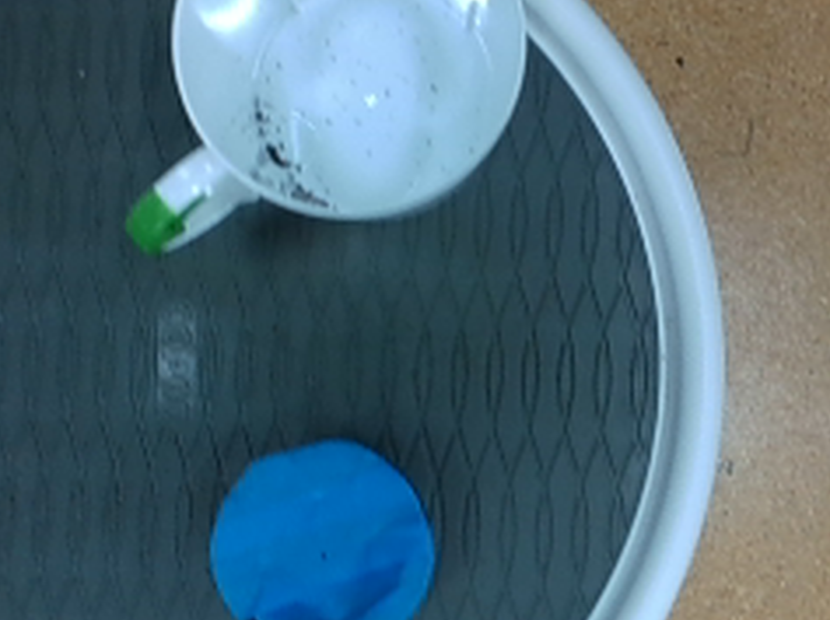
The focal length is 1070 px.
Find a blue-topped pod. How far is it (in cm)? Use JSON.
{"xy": [323, 544], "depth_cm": 26.3}
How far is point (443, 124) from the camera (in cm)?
28.7
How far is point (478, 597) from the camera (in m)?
0.30
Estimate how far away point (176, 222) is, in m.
0.23
